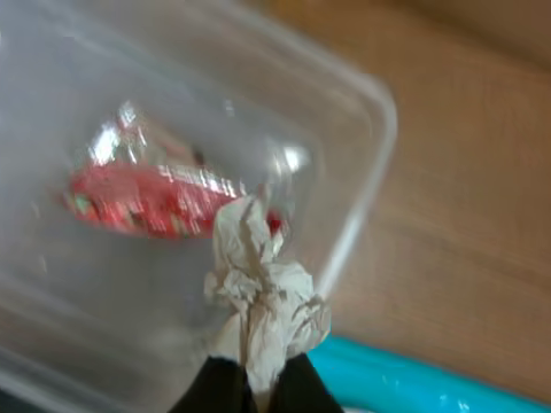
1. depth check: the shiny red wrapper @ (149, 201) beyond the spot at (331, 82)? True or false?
False
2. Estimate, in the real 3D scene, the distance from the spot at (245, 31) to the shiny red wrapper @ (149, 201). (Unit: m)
0.145 metres
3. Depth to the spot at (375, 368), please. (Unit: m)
0.264 metres
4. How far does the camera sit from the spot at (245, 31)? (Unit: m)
0.274 metres
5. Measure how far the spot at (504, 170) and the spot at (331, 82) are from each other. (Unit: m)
0.152 metres
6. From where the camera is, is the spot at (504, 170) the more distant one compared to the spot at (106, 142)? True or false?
True
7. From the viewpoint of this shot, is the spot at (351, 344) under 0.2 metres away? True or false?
False
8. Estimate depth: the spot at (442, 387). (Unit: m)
0.267 metres
